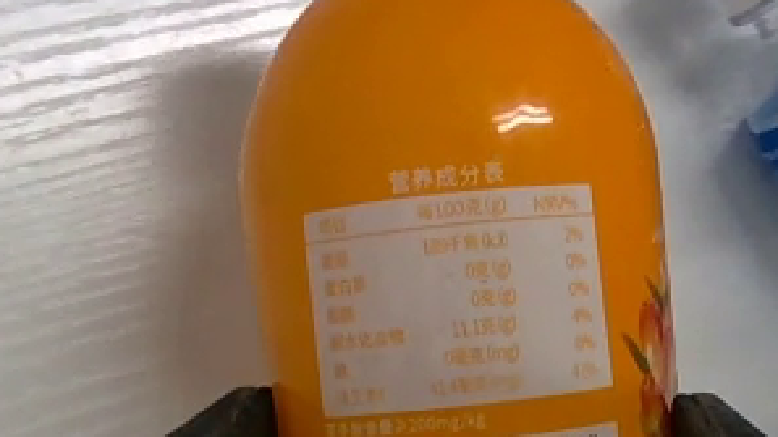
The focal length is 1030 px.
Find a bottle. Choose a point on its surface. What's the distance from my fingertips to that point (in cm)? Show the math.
Where the fingertips would meet: at (475, 411), depth ≈ 14.9 cm
Bottle: at (451, 174), depth ≈ 12.6 cm
Forward = object depth − fingertip depth = 12.6 − 14.9 = -2.3 cm
Right of the fingertips ≈ -0.2 cm
Down from the fingertips ≈ -3.2 cm
Straight-line distance = √(forward² + right² + down²) = √((-2.3)² + (-0.2)² + (-3.2)²) = 3.9 cm
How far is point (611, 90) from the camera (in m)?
0.14
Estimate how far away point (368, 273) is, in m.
0.13
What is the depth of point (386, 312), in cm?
12.6
